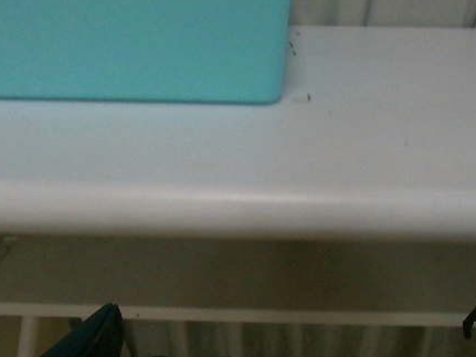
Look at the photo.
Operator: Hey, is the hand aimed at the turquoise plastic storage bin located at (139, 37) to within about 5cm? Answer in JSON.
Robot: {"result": false}
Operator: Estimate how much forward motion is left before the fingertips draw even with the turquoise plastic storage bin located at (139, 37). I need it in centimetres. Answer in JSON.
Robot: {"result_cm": 24.6}
